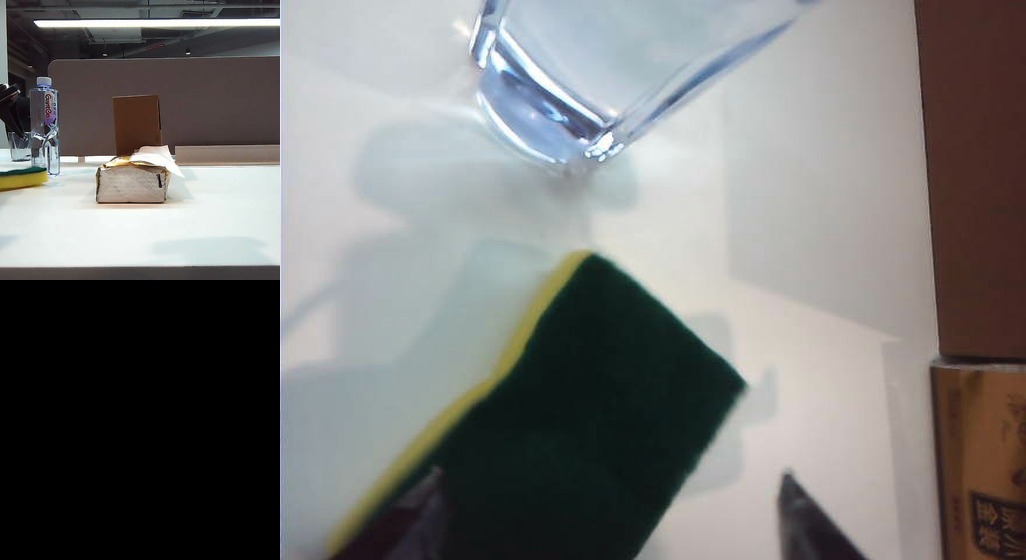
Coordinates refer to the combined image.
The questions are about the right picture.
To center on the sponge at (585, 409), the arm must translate left.
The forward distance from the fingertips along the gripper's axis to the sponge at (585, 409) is 0.067 meters.
